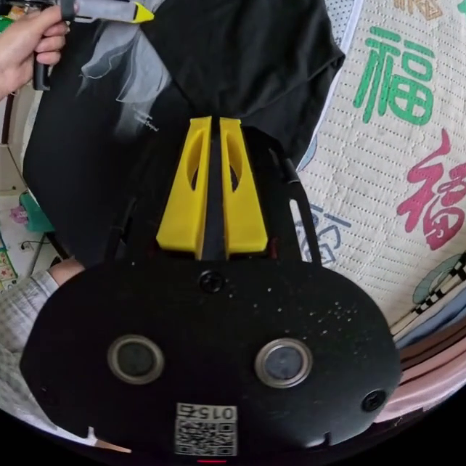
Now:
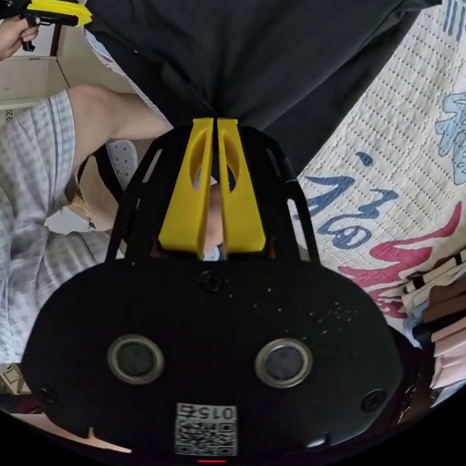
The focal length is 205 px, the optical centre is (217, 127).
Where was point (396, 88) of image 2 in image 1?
hidden
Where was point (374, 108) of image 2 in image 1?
hidden
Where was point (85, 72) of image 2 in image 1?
hidden
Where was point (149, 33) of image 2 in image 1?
[71, 221]
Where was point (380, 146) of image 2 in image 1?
hidden
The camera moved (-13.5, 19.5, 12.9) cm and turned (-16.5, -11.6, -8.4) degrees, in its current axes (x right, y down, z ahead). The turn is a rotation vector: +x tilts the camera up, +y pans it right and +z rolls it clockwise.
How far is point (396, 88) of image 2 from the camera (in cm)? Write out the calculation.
In image 1: hidden, so can't triangulate
Depth by eye: about 16.8 cm
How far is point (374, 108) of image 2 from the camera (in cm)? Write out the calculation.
In image 1: hidden, so can't triangulate
Depth by eye: about 18.6 cm
